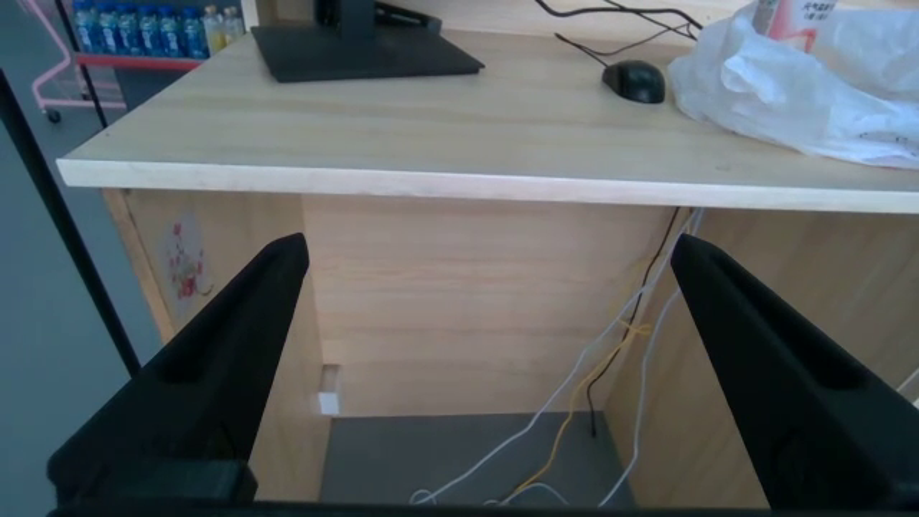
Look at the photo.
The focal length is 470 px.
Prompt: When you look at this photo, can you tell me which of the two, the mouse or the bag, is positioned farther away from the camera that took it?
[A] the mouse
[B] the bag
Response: [A]

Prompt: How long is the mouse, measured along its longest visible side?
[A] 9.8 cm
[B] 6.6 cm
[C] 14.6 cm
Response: [B]

